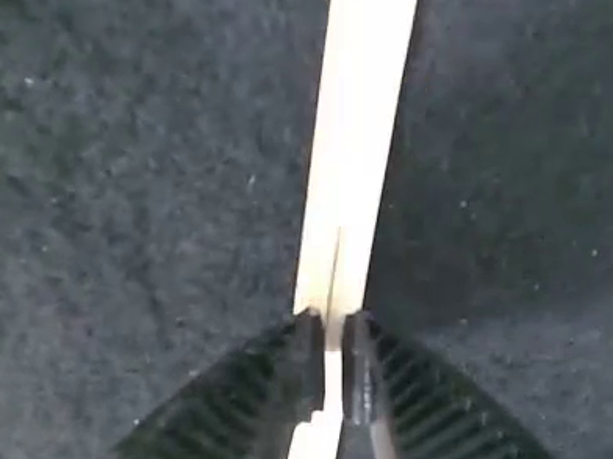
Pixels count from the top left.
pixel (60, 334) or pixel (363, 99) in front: Pixel (363, 99)
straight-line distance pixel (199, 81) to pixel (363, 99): 26 mm
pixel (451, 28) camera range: 107 mm
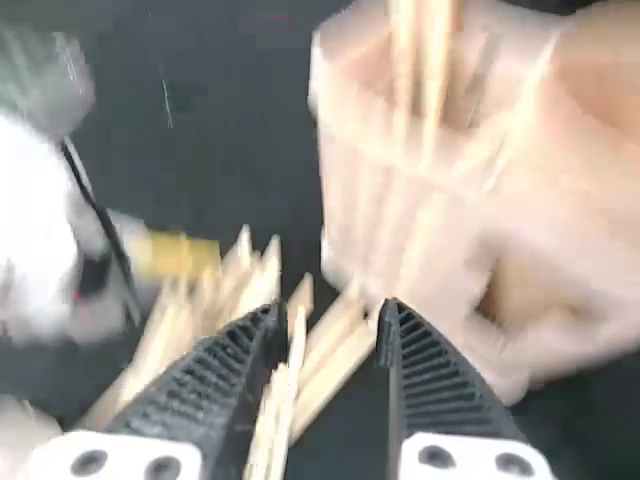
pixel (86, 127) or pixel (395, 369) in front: Pixel (395, 369)
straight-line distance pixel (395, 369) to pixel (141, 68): 355 mm
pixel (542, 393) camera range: 252 mm
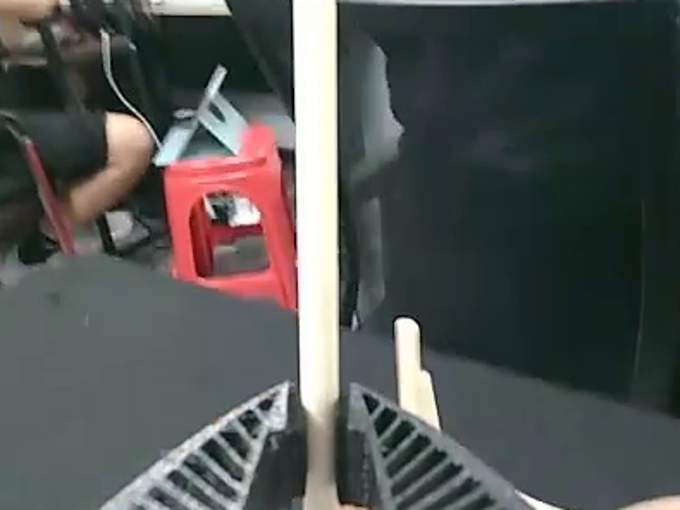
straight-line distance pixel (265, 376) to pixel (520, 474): 178 mm
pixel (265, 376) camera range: 502 mm
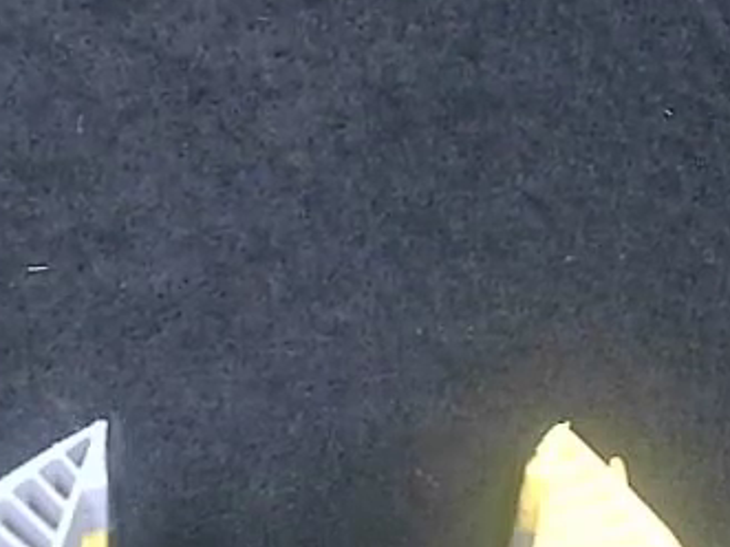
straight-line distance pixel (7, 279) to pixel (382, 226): 66 mm
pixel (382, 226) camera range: 180 mm
